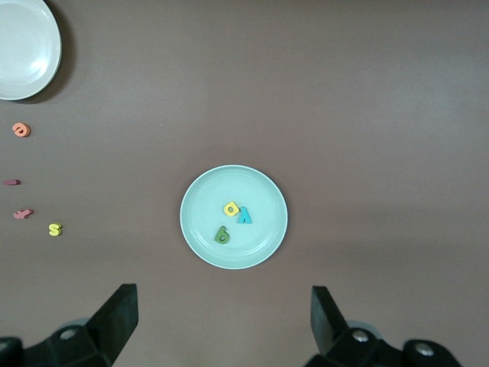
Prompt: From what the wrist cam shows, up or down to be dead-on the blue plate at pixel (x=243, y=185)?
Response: up

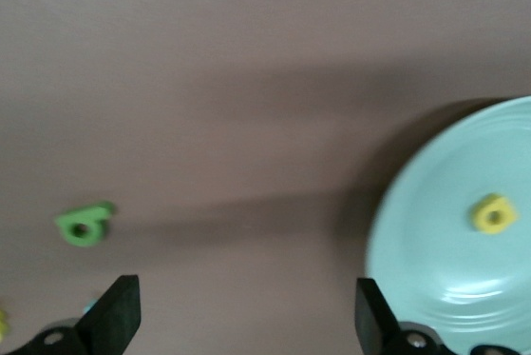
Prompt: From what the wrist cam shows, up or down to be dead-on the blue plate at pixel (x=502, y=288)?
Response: down

